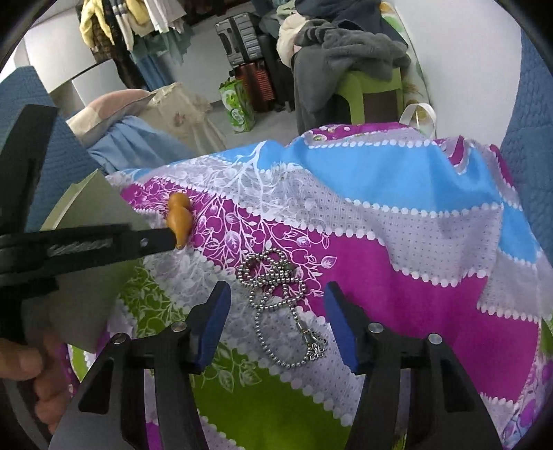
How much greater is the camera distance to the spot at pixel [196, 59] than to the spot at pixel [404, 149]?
137.2cm
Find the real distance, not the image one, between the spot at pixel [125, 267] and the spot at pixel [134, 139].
44.7cm
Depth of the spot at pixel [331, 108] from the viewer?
53.0cm
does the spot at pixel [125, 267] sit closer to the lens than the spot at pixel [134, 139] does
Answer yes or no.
Yes
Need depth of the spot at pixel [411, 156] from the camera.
15.2cm
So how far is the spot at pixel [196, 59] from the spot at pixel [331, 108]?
195.8cm
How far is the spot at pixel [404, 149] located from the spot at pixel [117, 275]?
31.7cm
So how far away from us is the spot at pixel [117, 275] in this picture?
18.3cm
